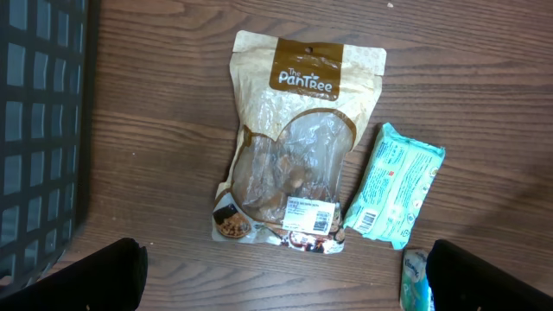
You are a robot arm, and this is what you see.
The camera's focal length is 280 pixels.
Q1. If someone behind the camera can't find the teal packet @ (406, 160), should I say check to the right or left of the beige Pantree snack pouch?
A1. Right

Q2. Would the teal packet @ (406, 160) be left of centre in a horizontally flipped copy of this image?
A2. Yes

